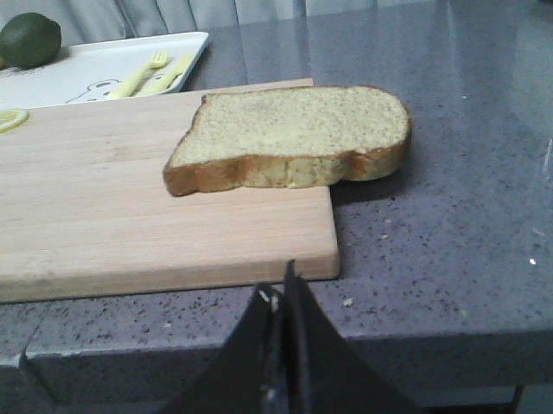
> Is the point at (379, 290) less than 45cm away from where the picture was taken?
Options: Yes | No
Yes
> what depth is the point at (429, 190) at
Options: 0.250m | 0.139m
0.250m
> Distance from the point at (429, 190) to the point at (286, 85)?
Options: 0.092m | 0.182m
0.182m
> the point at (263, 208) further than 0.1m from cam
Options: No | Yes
Yes
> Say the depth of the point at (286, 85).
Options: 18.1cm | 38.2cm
38.2cm
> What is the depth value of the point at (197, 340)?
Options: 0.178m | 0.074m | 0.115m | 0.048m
0.178m
